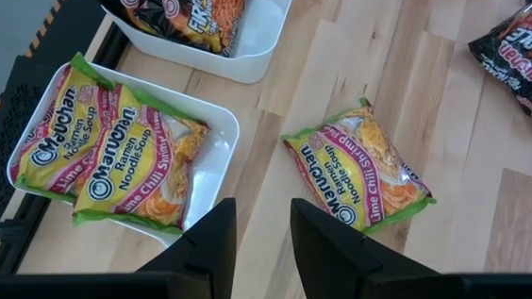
1. I'm curious how wide the green-yellow Maruchan packet at (367, 188) is.
[A] 101 millimetres
[B] 188 millimetres
A
